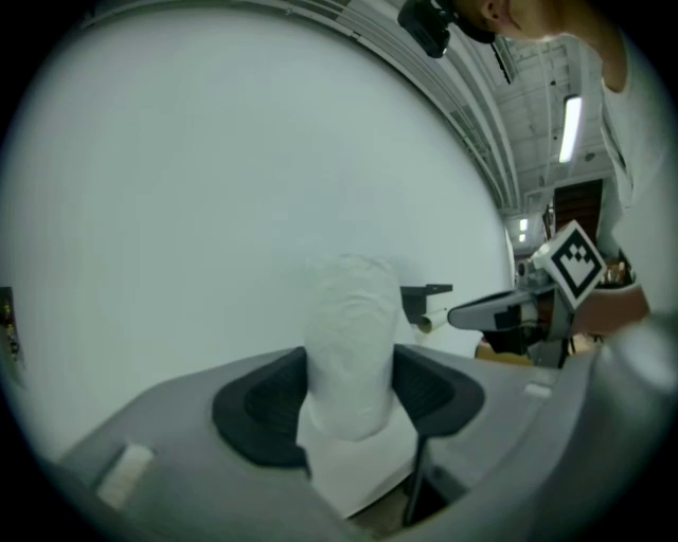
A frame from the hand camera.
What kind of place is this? An indoor workspace
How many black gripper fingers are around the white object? There are two black gripper fingers.
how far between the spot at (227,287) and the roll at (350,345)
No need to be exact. 22 centimetres
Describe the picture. A fisheye view shows a gripper with black fingers around a whitish, wrapped-looking cylindrical object in front of a pale wall, with a person and a black-and-white square marker on the right.
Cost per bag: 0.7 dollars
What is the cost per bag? The cost per bag is 0.7 dollars.
